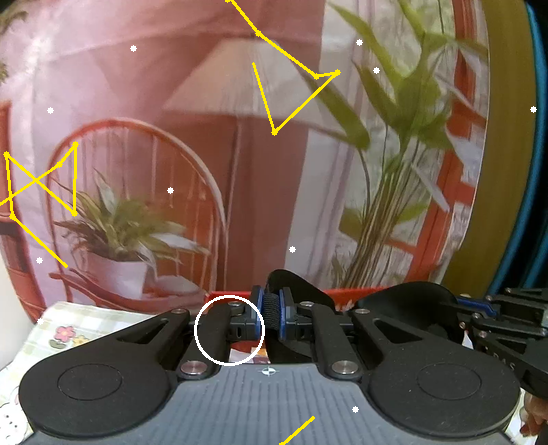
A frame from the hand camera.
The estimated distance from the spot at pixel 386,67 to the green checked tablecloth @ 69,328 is 664 mm.
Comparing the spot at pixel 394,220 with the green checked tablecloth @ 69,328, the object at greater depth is the spot at pixel 394,220.
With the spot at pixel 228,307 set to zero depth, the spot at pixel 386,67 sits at 217 mm.
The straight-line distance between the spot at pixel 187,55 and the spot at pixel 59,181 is 329 mm.
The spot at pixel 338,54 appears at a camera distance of 305 mm.
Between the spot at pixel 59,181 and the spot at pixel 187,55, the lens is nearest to the spot at pixel 187,55.
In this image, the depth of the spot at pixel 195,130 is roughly 340 mm.
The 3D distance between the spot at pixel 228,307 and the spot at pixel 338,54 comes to 377 mm.
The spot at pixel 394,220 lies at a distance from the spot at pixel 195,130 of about 384 mm.
